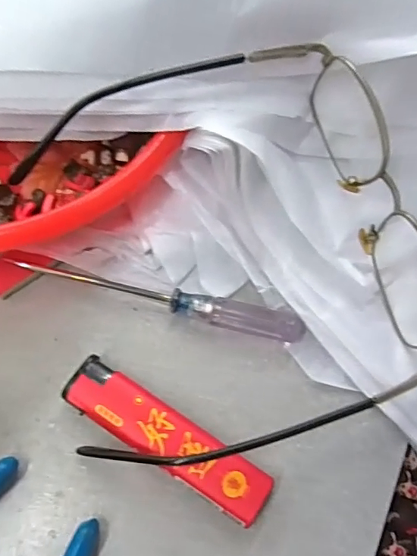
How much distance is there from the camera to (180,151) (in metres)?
0.199

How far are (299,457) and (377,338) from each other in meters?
0.056

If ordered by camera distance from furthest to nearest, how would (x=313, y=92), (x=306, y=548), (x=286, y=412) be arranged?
(x=313, y=92), (x=286, y=412), (x=306, y=548)

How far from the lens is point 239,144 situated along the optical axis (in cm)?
18.4

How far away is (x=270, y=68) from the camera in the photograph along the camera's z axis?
7.78 inches

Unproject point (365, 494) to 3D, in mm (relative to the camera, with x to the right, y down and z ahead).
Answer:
(56, 77, 166)

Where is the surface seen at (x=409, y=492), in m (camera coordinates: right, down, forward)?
(0.158, 0.170, 0.370)

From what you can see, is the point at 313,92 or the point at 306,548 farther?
the point at 313,92

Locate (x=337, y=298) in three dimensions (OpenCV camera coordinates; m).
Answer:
(0.050, 0.008, 0.189)

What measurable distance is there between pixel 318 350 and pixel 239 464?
0.055 meters

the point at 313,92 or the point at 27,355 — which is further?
the point at 313,92

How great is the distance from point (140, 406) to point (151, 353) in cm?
2.5

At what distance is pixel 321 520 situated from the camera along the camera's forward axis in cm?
16.2

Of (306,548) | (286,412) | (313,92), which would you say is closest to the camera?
(306,548)

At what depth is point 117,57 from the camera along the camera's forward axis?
0.623 feet

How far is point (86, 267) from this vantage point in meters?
0.196

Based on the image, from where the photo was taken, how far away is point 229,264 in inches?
7.81

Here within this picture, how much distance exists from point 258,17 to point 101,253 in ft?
0.362

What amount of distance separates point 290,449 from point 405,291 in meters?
0.080

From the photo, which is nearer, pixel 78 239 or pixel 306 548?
pixel 306 548

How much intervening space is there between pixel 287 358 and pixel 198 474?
0.057 meters

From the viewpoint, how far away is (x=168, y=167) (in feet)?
0.651

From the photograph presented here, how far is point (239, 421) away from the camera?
17.8 centimetres
